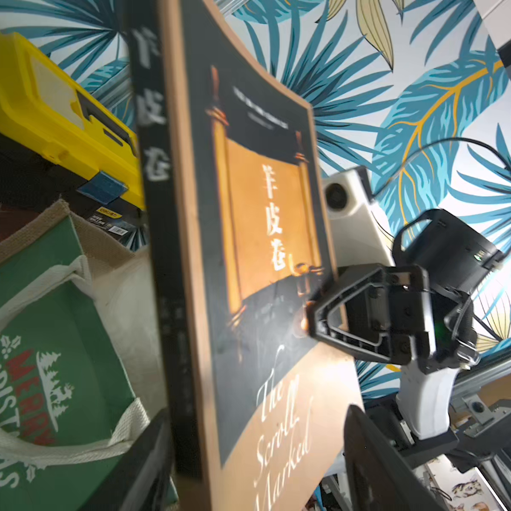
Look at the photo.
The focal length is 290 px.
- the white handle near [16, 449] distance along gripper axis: 7.1 cm
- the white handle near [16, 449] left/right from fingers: Left 18.7 cm
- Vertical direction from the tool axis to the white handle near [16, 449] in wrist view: Down
